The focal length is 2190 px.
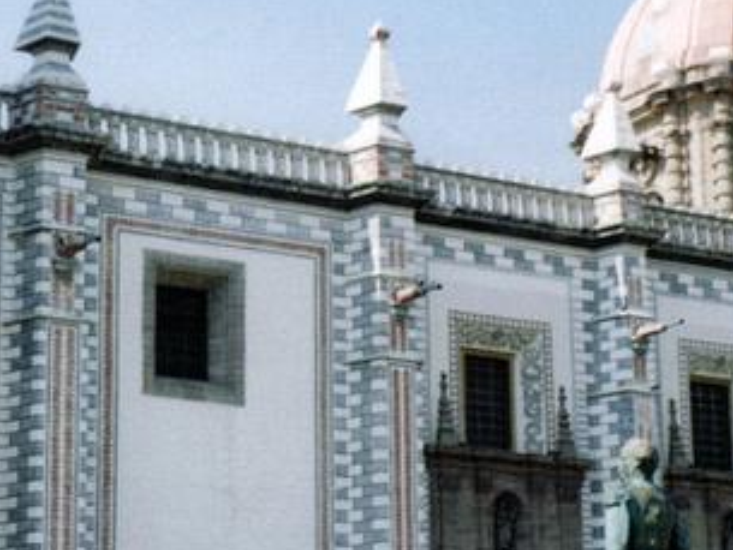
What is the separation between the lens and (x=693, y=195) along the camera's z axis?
146 ft

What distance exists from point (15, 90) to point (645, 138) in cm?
1829

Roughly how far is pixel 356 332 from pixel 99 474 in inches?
193

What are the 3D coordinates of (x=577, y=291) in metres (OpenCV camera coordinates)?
(3.43, 0.27, 35.38)

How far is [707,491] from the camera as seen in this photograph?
35.6 meters

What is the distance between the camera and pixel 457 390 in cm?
3365

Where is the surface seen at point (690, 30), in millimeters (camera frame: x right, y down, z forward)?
(6799, -5133, 45875)

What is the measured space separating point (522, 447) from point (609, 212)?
4.31m

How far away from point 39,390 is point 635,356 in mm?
10240

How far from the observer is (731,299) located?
121 feet

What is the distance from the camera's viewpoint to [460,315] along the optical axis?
112 ft

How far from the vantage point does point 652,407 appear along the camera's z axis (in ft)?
114

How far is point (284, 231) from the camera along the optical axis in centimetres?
3290

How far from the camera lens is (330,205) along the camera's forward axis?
109 ft

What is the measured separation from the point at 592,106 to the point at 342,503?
1745cm

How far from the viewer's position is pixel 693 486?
3540 cm

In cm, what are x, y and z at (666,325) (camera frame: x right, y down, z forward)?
(481, 81, 3492)

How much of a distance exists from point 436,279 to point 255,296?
318cm
